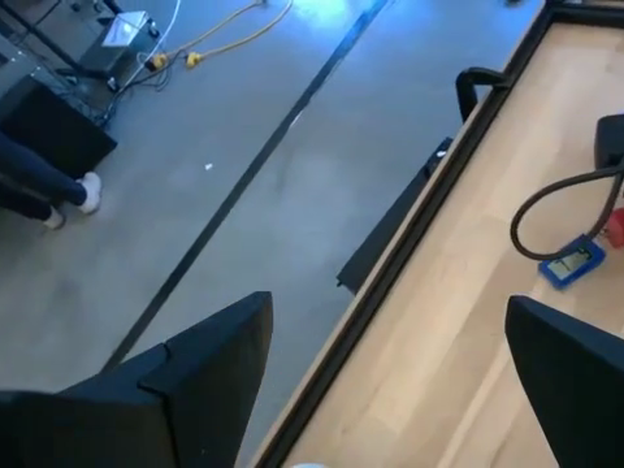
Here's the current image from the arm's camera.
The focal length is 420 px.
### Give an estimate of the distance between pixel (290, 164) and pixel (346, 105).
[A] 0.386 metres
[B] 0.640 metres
[A]

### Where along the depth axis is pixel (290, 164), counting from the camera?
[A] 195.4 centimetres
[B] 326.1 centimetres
[A]

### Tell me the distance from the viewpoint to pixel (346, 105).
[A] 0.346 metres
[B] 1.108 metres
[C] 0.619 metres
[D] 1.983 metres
[D]

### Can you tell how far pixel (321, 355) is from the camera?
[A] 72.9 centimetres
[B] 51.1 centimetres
[B]

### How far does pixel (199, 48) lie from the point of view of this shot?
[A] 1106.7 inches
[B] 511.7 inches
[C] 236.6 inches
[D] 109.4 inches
[D]

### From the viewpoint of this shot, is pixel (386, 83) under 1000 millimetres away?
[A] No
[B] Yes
[A]

